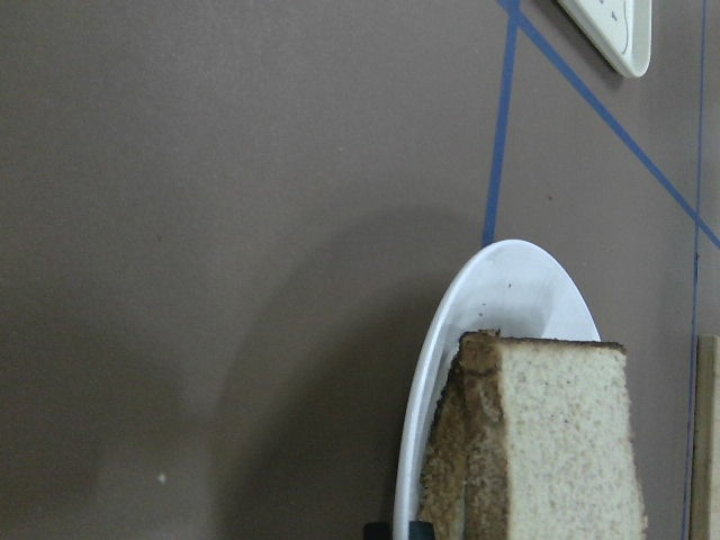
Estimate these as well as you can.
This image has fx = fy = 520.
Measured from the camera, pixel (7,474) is 12.2 cm away.
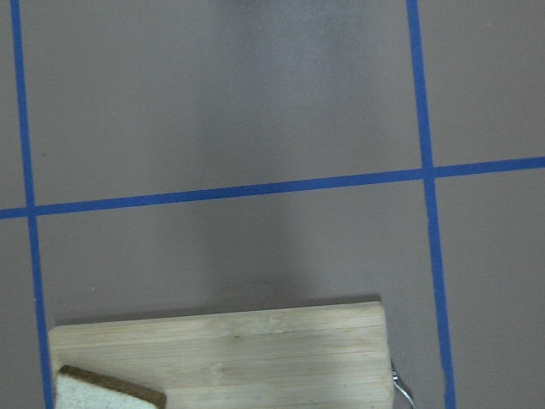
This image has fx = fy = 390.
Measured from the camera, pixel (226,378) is 37.6 cm away.
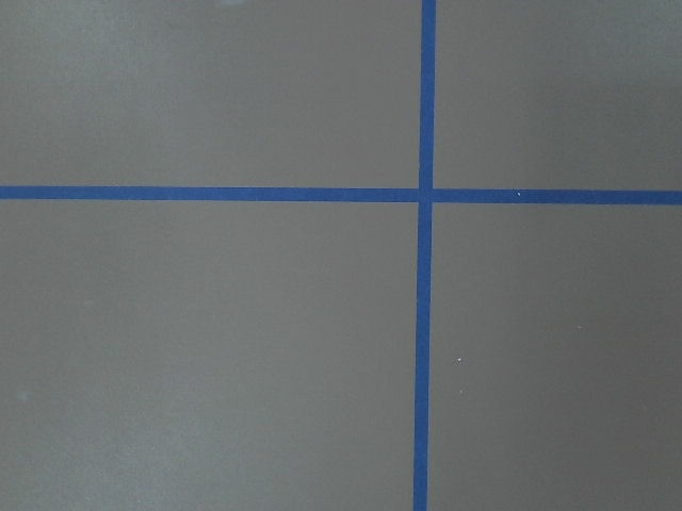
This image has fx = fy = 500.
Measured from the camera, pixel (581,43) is 34.3 cm away.
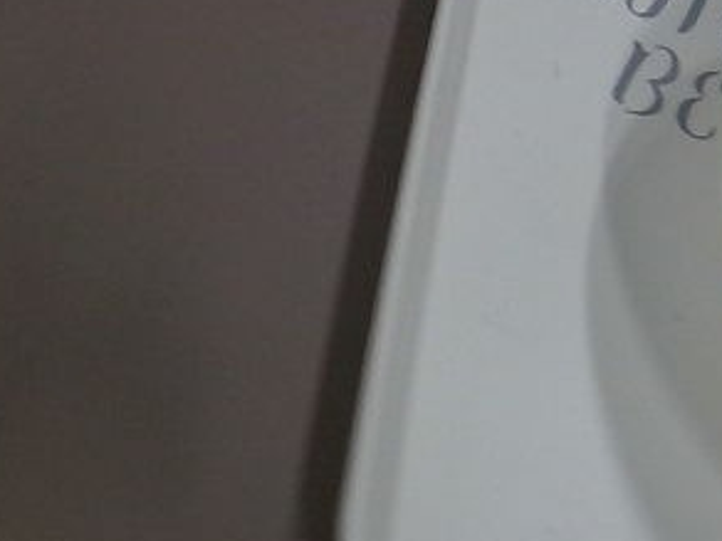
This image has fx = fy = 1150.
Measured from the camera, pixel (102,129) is 29.1 cm away.
